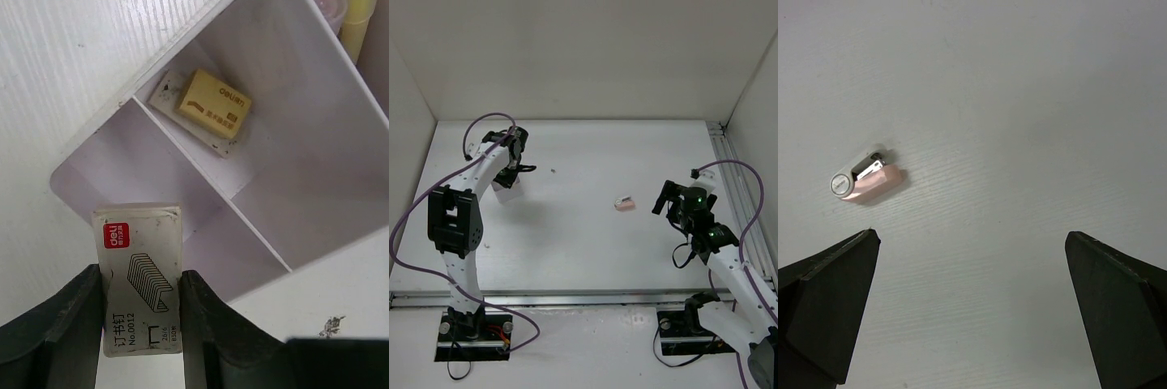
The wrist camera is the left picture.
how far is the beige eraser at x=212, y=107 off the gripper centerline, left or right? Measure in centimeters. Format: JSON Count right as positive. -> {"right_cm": 3.3}
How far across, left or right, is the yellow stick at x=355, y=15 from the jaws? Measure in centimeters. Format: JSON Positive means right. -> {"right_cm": 7.5}
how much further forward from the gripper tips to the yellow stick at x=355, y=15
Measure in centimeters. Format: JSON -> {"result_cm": 6.3}
